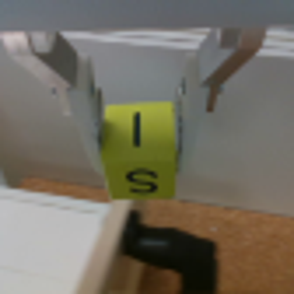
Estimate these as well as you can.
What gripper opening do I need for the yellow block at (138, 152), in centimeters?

Maybe 3.8 cm.

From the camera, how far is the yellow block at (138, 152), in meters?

Estimated at 0.199 m.

